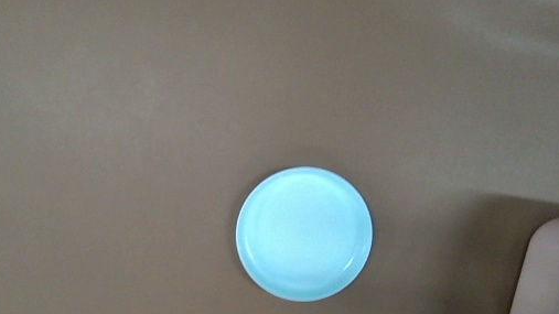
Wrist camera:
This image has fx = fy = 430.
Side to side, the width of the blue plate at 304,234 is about 189 millimetres.
